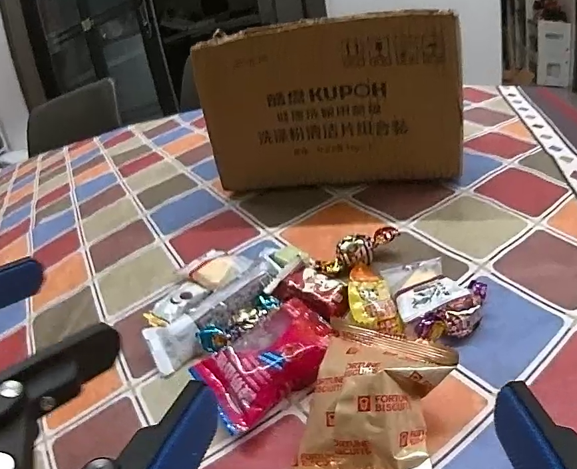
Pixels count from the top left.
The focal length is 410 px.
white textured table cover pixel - Not in view
the brown cardboard box at (337,104) observed depth - 33.0 cm
point (487,163) camera range - 36.7 cm
closer to viewer point (400,46) vs point (437,463) - Point (437,463)
point-to-point distance the gold fortune biscuit packet at (371,424)–point (544,196) - 26.6 cm
